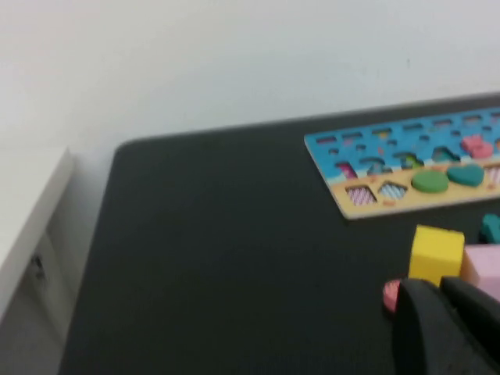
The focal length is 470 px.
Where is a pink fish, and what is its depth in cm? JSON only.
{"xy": [391, 294], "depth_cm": 37.7}
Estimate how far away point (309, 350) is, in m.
0.350
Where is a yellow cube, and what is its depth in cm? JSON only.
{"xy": [437, 251], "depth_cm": 37.5}
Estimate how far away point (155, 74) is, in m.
0.643
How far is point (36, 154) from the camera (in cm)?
64.8
